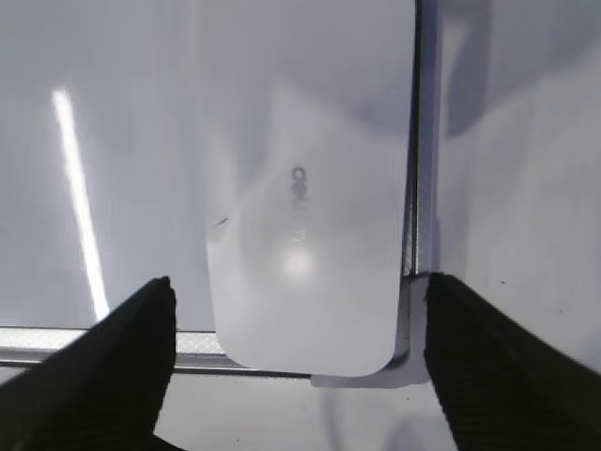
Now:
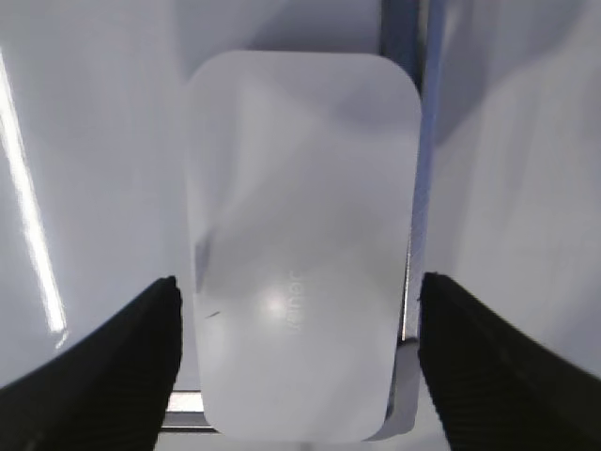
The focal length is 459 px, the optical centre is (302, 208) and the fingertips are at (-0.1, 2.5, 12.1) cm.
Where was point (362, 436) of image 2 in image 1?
[369, 369]
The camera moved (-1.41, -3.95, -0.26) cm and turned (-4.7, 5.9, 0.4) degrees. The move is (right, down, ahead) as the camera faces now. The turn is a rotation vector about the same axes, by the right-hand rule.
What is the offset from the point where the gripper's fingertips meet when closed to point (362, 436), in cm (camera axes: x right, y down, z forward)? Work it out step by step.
Match in image 1: (369, 369)
Lens distortion: small
With the camera's turn undone = (369, 369) rotated by (4.7, -5.9, -0.4) degrees = (321, 326)
Disparity in y = 326 − 436 = -110 px
Pixels from centre = 326 − 208 = 118 px
Depth = (focal length × move down − pixels from centre × move ahead) / disparity = (459 × (-3.95) − 118 × (-0.26)) / (-110) = (-1813.05 − (-30.68)) / (-110) = -1782.37 / (-110) = 16.2 cm
Right of the camera = (x − centre x) × depth / focal length = (362 − 302) × 16.2 / 459 = 2.1 cm
Down from the camera = (y − centre y) × depth / focal length = (436 − 208) × 16.2 / 459 = 8.0 cm
Offset = (right, down, depth) − fingertips = (2.1, 8.0, 16.2) − (-0.1, 2.5, 12.1) = (2.2, 5.5, 4.1) cm
Between the fingers? no
